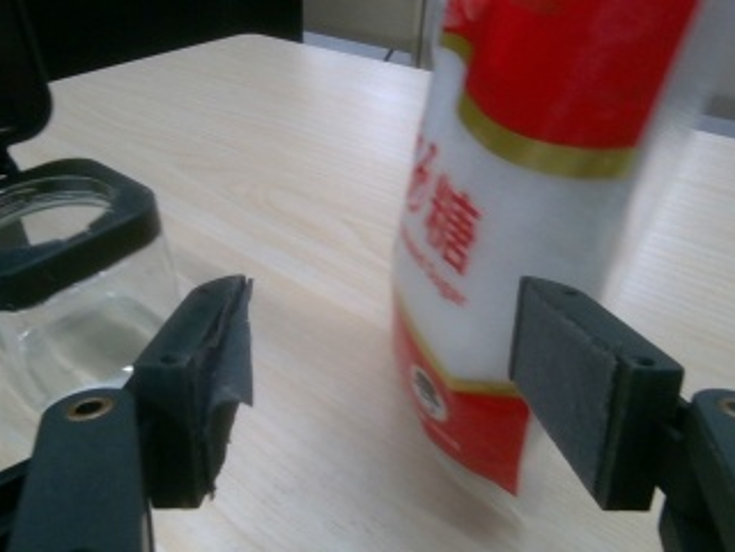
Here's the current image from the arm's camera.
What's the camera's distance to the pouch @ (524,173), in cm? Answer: Around 12.0 cm.
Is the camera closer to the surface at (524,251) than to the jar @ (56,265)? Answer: Yes.
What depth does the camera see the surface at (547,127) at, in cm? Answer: Around 11.3 cm.
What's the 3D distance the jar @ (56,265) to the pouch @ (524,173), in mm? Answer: Around 148 mm.
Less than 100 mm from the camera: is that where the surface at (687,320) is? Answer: No.
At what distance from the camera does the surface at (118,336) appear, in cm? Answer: Around 19.9 cm.
